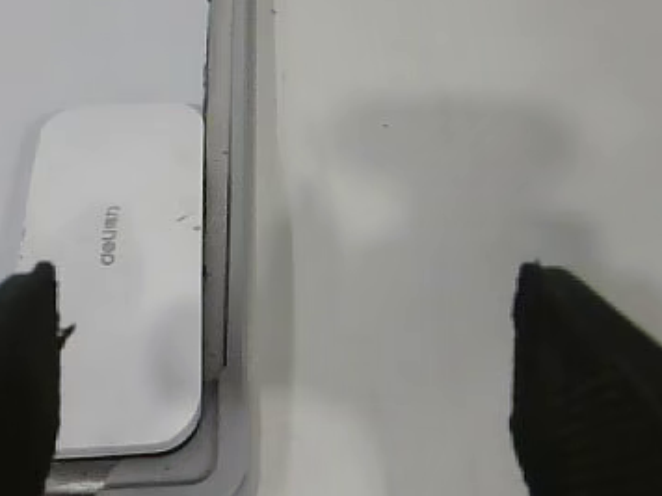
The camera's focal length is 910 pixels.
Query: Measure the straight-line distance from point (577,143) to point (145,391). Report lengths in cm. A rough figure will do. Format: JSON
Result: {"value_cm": 22}
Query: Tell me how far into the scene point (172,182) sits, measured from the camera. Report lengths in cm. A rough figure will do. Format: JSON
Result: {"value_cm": 34}
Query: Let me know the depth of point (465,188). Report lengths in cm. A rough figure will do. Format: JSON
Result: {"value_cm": 39}
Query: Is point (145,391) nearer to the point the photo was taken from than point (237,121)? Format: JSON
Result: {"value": true}
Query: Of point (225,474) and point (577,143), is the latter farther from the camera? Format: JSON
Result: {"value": true}
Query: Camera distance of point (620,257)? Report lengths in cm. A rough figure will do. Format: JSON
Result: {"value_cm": 38}
